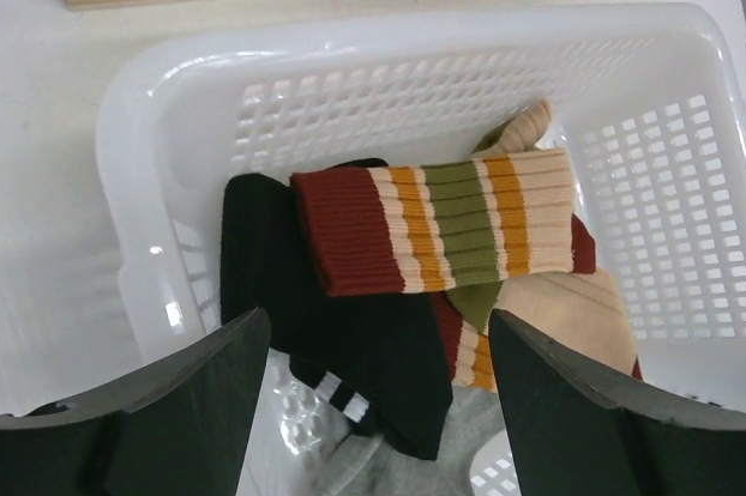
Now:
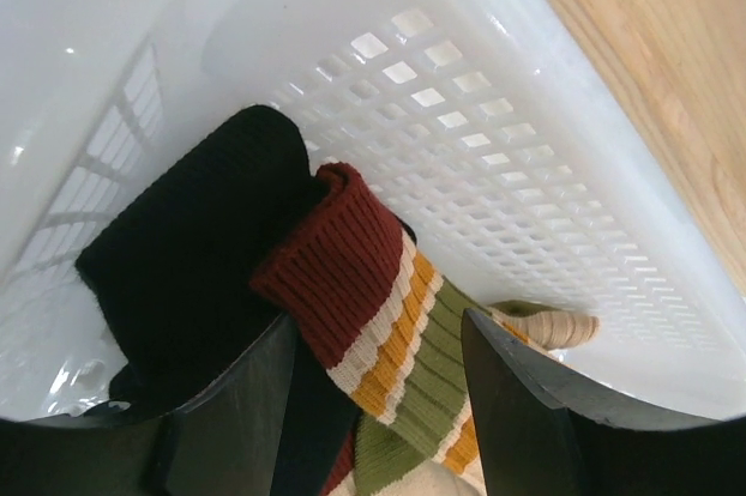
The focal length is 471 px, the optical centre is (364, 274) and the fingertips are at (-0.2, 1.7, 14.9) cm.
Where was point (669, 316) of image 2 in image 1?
[597, 54]
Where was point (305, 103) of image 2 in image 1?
[250, 158]
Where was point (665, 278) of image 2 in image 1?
[556, 47]
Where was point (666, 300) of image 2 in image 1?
[580, 51]
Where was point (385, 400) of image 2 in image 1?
[442, 276]
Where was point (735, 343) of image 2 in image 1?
[661, 26]
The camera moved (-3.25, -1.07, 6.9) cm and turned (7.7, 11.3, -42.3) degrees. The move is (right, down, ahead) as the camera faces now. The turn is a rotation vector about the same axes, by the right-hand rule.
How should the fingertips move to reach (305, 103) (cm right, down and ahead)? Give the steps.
Match in image 1: (250, 158)
Lens distortion: small
With the camera's turn undone = (250, 158) rotated by (-7.7, -11.3, 42.3) degrees = (250, 135)
Parallax in x = 250 - 305 = -55 px
Pixels from centre = 250 - 364 = -114 px
Depth = (focal length * move right - pixels from centre * move ahead) / parallax = (471 * (-3.25) - (-114) * 6.9) / (-55) = (-1530.75 - (-786.6)) / (-55) = -744.15 / (-55) = 13.5 cm
Right of the camera = (x - centre x) * depth / focal length = (305 - 364) * 13.5 / 471 = -1.7 cm
Down from the camera = (y - centre y) * depth / focal length = (103 - 274) * 13.5 / 471 = -4.9 cm
From the fingertips = (right, down, depth) - fingertips = (-1.7, -4.9, 13.5) - (-0.2, 1.7, 14.9) = (-1.5, -6.6, -1.4) cm
Between the fingers? no
